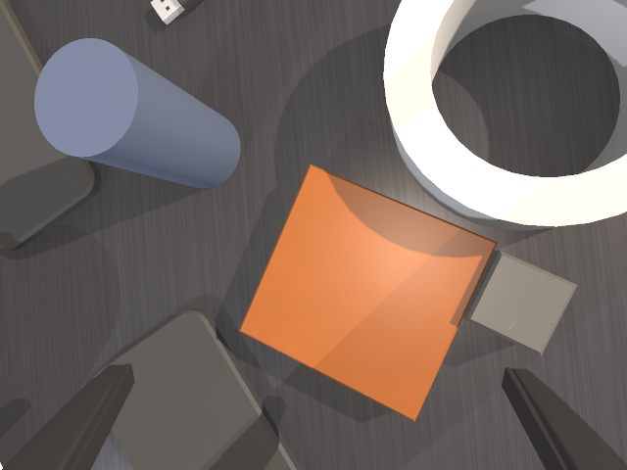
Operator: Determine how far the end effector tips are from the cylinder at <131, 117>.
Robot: 9.5 cm
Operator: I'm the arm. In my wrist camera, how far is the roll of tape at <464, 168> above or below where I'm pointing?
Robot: 4.1 cm up
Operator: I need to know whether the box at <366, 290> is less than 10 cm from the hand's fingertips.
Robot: yes
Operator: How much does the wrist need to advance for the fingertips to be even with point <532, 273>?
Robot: 5.1 cm
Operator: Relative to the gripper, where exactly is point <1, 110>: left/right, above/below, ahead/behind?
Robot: 16.5 cm left, 4.5 cm up, 15.3 cm forward
